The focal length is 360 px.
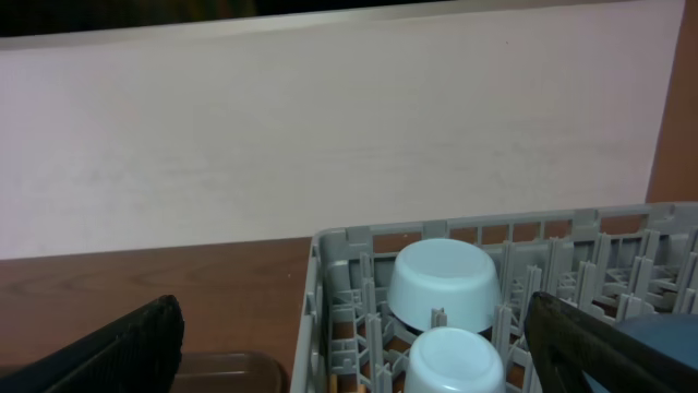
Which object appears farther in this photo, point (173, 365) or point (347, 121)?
point (347, 121)

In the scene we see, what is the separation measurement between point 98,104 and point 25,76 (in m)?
0.115

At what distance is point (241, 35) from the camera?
54.3 cm

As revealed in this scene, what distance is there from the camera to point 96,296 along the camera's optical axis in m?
0.510

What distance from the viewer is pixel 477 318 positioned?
0.317 m

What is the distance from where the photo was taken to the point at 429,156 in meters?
0.606

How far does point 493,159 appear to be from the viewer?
23.95 inches

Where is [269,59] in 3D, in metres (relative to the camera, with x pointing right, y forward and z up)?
(-0.119, 0.554, 0.212)

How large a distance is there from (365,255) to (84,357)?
1.178 feet

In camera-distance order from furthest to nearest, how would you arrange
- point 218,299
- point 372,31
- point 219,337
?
point 372,31 → point 218,299 → point 219,337

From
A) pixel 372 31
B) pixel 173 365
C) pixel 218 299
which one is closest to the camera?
pixel 173 365

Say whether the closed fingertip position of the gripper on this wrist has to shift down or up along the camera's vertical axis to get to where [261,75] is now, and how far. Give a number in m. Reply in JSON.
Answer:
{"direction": "up", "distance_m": 0.224}

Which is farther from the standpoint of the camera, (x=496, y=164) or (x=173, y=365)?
(x=496, y=164)

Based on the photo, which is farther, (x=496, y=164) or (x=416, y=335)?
(x=496, y=164)

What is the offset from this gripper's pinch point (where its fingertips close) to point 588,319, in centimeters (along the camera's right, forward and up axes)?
(5.2, -2.0, 0.8)

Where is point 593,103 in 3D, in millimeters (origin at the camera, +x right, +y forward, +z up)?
(412, 583, 152)

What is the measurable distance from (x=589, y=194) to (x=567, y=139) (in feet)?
0.381

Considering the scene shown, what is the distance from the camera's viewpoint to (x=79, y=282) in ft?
1.819

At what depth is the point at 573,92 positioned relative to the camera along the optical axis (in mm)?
577

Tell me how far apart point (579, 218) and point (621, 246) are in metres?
0.065

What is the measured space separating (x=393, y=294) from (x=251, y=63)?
41.4 centimetres

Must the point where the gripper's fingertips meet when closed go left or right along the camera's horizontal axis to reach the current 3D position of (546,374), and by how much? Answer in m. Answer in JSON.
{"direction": "right", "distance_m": 0.049}

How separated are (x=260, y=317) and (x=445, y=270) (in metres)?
0.242

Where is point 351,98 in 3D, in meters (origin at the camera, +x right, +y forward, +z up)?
(0.010, 0.574, 0.155)

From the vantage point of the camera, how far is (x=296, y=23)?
54.0 cm

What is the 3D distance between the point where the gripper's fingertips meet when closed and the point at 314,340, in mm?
210

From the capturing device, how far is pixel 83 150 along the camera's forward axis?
593 millimetres
